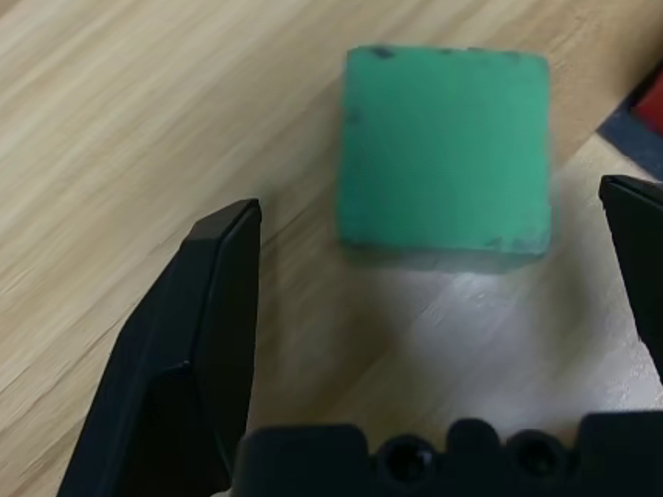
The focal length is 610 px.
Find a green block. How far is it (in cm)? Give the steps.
Position in the image: (446, 146)
Endpoints: (339, 150), (549, 162)
Size in pixels = √((549 - 339)² + (162 - 150)²) = 210 px
Actual size ≈ 4.0 cm
Distance = focal length · actual size / size in pixels = 610 · 4.0 / 210 = 11.6 cm
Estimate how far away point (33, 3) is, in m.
0.170
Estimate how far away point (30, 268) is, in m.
0.152
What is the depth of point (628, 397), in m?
0.140
